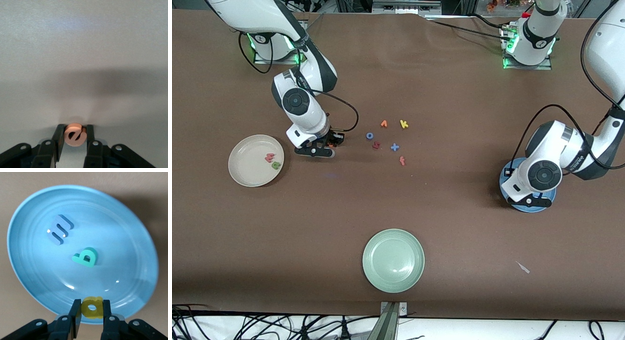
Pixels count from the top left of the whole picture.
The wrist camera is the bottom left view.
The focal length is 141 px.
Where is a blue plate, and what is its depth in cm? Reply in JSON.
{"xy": [38, 274], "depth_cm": 21.3}
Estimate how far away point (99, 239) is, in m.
0.175
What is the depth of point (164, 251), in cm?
17.2
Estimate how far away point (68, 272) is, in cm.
20.7
